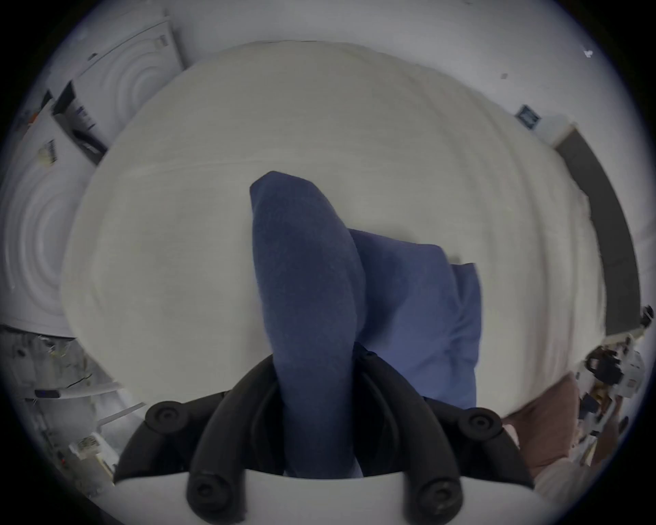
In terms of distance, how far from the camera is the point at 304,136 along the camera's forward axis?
0.226 meters

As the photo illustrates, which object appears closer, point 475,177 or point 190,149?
point 190,149

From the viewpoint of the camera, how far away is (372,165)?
221mm

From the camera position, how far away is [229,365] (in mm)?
153

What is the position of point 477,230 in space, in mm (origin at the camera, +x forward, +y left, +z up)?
(212, -204, 45)

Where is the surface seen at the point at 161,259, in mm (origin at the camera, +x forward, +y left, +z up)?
(171, 194, 4)

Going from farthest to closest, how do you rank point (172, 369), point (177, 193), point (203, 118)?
point (203, 118), point (177, 193), point (172, 369)

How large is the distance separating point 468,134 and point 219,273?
0.508m

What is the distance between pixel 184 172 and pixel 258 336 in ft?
0.785

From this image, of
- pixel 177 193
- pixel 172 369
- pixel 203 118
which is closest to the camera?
pixel 172 369

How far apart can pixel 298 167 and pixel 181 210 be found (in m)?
0.153

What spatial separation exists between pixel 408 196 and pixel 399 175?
0.103 feet

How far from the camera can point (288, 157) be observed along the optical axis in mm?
215

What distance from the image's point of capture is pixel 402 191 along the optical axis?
215 millimetres

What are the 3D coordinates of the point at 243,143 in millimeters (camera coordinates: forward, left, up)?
(217, 117, 166)

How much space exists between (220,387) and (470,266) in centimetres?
30.1

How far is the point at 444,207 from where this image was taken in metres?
0.215

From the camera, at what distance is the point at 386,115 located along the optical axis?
25.7cm

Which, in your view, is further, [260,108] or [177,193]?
[260,108]

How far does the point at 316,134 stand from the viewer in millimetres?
229

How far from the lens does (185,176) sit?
199 mm

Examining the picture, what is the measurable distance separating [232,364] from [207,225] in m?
0.147

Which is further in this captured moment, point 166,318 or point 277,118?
point 277,118
